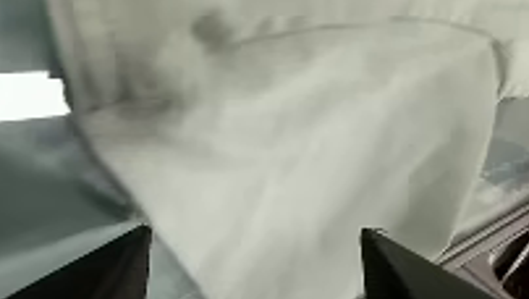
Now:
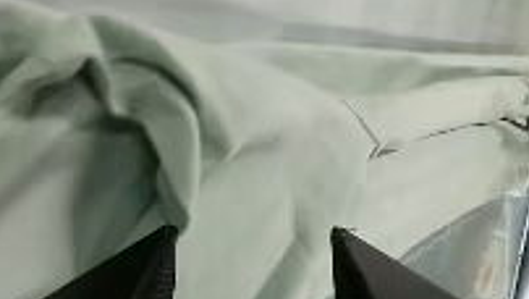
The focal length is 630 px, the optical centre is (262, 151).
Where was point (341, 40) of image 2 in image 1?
out of view
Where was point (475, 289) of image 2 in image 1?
out of view
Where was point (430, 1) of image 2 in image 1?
out of view
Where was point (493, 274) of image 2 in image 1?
out of view
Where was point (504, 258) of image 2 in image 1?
out of view
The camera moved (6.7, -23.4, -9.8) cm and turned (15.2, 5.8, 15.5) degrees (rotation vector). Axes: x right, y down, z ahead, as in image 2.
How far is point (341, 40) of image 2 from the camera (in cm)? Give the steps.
Match in image 1: out of view, so can't triangulate
Estimated depth ≈ 32.7 cm
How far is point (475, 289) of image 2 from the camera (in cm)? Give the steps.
Match in image 1: out of view, so can't triangulate
Estimated depth ≈ 77.0 cm
